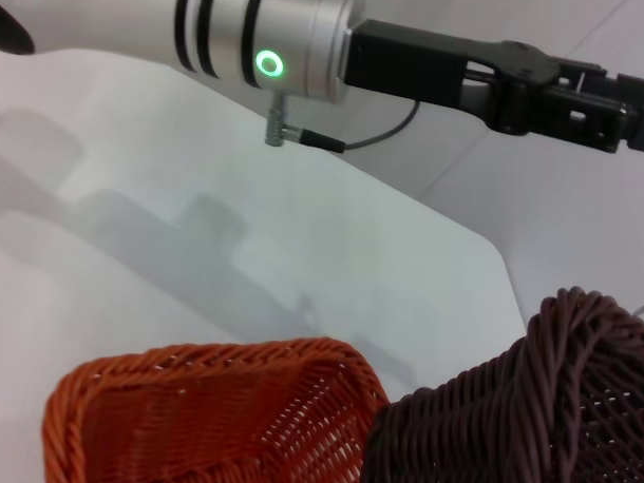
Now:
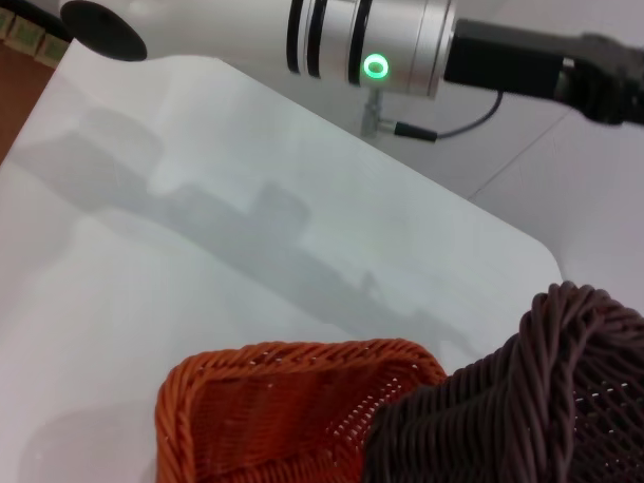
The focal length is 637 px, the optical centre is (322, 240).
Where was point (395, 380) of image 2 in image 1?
[322, 381]
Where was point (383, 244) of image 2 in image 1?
[322, 244]
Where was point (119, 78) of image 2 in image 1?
[35, 79]
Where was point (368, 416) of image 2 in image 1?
[297, 420]
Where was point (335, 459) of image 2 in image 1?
[263, 466]
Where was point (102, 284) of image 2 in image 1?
[9, 293]
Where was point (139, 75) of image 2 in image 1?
[57, 76]
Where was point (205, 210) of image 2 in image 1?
[127, 213]
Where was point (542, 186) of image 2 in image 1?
[486, 183]
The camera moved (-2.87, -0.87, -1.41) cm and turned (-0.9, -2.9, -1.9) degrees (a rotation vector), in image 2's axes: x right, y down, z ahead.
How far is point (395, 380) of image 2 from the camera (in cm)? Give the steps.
Same point in image 1: (322, 381)
Lens distortion: small
With the camera's turn undone = (322, 381) rotated by (0.9, 2.9, 1.9) degrees = (350, 371)
Parallax in x = 350 - 395 = -45 px
Pixels from centre = 350 - 322 = 28 px
Depth = (focal length * move right - pixels from centre * move ahead) / parallax = (637 * (-2.87) - 28 * (-1.41)) / (-45) = (-1828.19 - (-39.48)) / (-45) = -1788.71 / (-45) = 39.7 cm
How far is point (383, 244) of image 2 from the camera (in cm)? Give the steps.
Same point in image 1: (322, 244)
Lens distortion: small
With the camera's turn undone = (322, 244) rotated by (0.9, 2.9, 1.9) degrees = (354, 235)
Parallax in x = 354 - 383 = -29 px
Pixels from centre = 354 - 322 = 32 px
Depth = (focal length * move right - pixels from centre * move ahead) / parallax = (637 * (-2.87) - 32 * (-1.41)) / (-29) = (-1828.19 - (-45.12)) / (-29) = -1783.07 / (-29) = 61.5 cm
